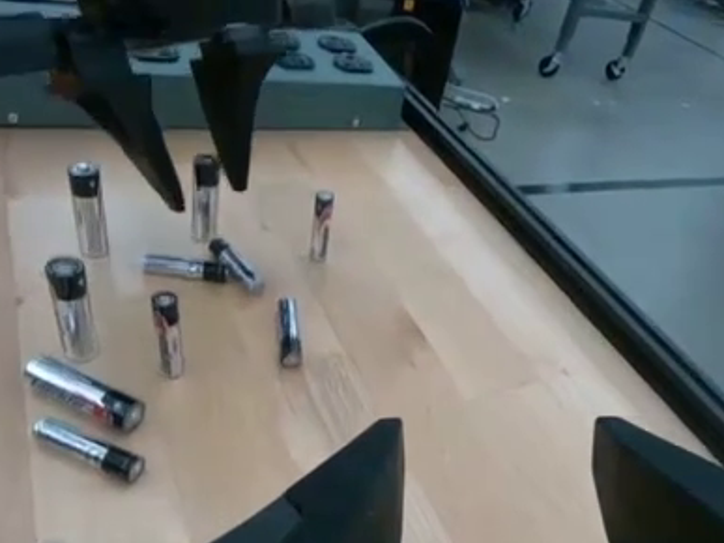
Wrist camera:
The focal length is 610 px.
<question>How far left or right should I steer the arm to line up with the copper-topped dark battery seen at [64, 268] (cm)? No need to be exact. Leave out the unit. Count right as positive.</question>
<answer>-16</answer>
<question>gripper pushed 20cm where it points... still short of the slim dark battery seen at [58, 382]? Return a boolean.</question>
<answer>false</answer>
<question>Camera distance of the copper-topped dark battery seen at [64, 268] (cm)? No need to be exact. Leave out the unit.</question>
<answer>24</answer>
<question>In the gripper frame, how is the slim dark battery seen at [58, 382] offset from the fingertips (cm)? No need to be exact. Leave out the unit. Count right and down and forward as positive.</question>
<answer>-17, 5, 13</answer>
